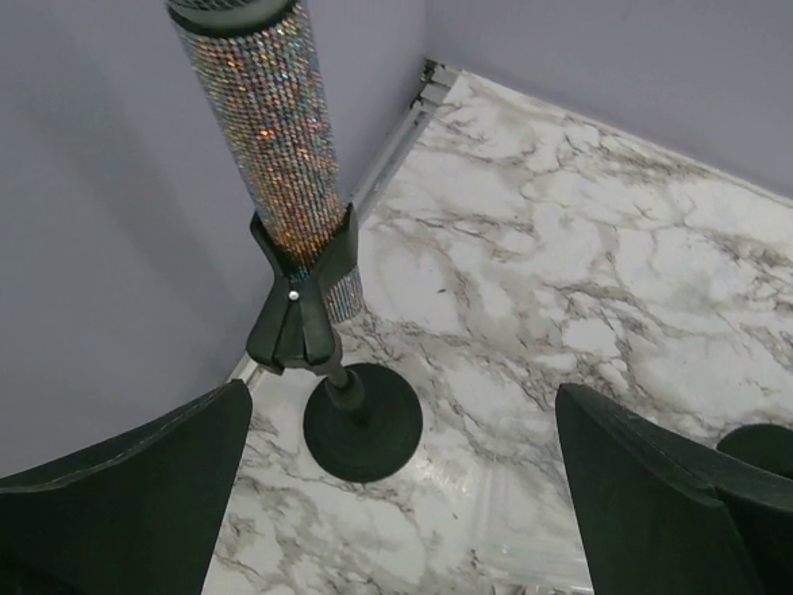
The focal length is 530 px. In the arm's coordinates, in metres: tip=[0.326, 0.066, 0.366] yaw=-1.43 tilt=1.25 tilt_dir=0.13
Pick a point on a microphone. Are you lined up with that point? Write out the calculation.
Microphone: pixel (250, 48)
Spot straight below the gripper: (404, 494)
Offset right in the image ≈ -0.045 m
Offset up in the image ≈ 0.088 m
Image right, in the arm's axes = (cos(yaw), sin(yaw)) = (cos(-1.43), sin(-1.43)) = (0.140, -0.990)
Image up, in the arm's axes = (-sin(yaw), cos(yaw)) = (0.990, 0.140)
Move = offset right * image right + offset up * image up = -0.045 * (0.140, -0.990) + 0.088 * (0.990, 0.140) = (0.081, 0.057) m
New position = tip + move = (0.326, 0.066) + (0.081, 0.057) = (0.407, 0.123) m
Distance to move = sqrt(0.081^2 + 0.057^2) = 0.099 m
Lined up (within 0.02 m)? 0.099 >= 0.02, so no
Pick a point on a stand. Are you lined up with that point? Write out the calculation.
Stand: pixel (358, 392)
Spot straight below the gripper: (404, 494)
Offset right in the image ≈ -0.035 m
Offset up in the image ≈ 0.061 m
Image right, in the arm's axes = (cos(yaw), sin(yaw)) = (cos(-1.43), sin(-1.43)) = (0.140, -0.990)
Image up, in the arm's axes = (-sin(yaw), cos(yaw)) = (0.990, 0.140)
Move = offset right * image right + offset up * image up = -0.035 * (0.140, -0.990) + 0.061 * (0.990, 0.140) = (0.055, 0.043) m
New position = tip + move = (0.326, 0.066) + (0.055, 0.043) = (0.381, 0.109) m
Distance to move = sqrt(0.055^2 + 0.043^2) = 0.070 m
Lined up (within 0.02 m)? 0.070 >= 0.02, so no
